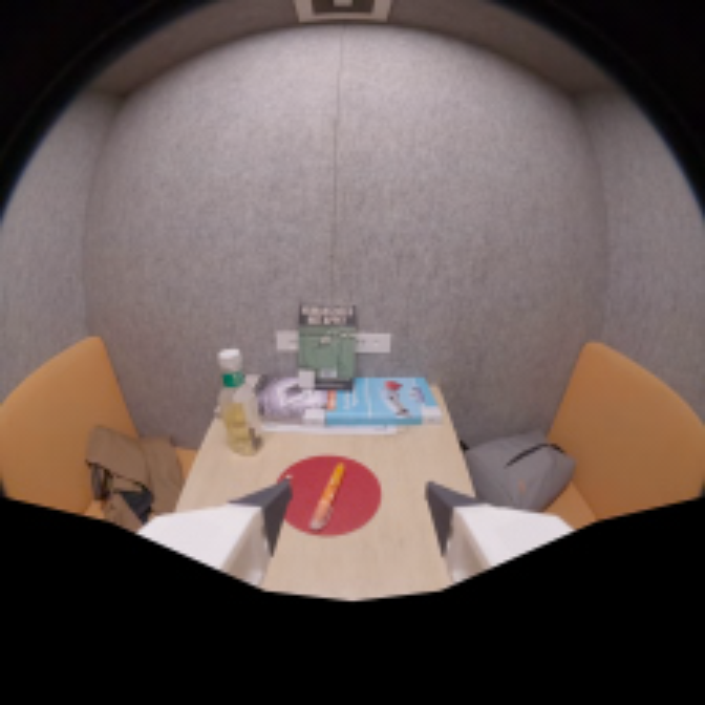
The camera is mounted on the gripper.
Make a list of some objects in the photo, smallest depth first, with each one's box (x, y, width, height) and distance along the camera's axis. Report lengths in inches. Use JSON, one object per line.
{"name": "orange marker", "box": [308, 463, 38, 69], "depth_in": 13.9}
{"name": "red round mat", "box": [280, 456, 101, 79], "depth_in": 15.3}
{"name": "clear plastic bottle", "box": [217, 349, 44, 107], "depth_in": 17.2}
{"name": "gray bag", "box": [466, 431, 110, 82], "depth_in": 22.1}
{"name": "blue book", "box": [255, 378, 186, 50], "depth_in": 24.9}
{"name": "green book", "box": [299, 305, 57, 85], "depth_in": 25.9}
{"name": "white wall socket", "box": [277, 330, 113, 22], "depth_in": 27.5}

